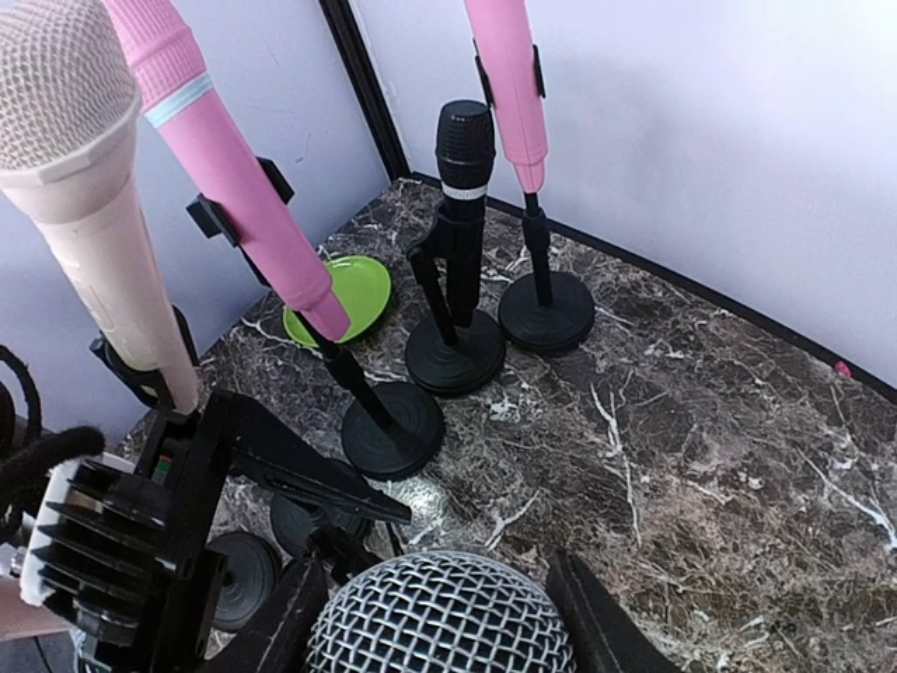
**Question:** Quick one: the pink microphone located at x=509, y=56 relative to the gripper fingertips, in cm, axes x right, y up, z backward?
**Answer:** 4.3, 21.6, -15.3

